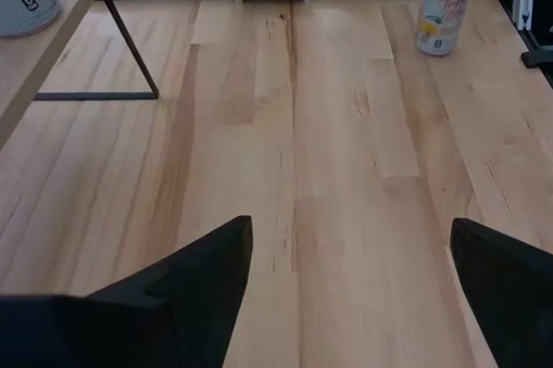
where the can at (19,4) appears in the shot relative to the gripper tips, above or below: above
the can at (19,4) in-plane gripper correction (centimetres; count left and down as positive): 23, -8
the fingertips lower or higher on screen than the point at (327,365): higher
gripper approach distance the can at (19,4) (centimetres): 17
